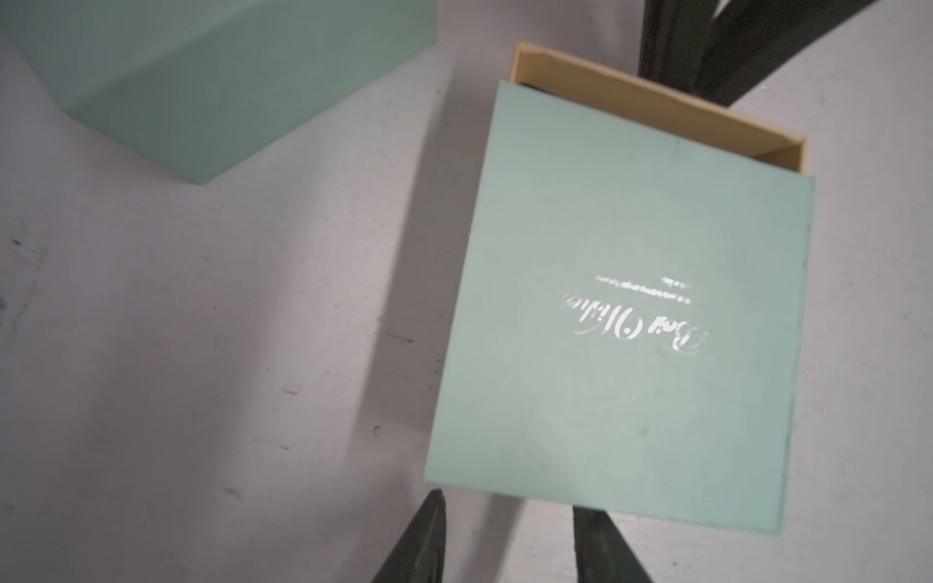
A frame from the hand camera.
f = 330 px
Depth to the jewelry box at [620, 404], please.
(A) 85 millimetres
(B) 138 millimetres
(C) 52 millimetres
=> (A) 85 millimetres
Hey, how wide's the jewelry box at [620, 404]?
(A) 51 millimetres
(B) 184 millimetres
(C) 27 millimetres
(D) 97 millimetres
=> (D) 97 millimetres
